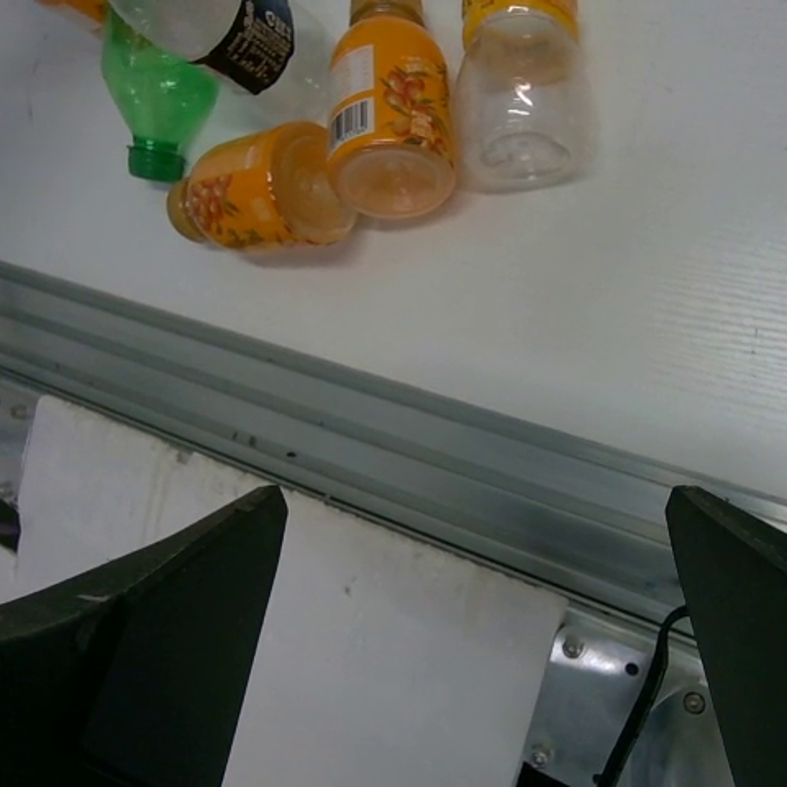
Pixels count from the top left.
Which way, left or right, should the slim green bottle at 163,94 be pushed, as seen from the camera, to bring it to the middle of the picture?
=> Right
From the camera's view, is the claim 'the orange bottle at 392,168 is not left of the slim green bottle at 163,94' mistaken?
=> No
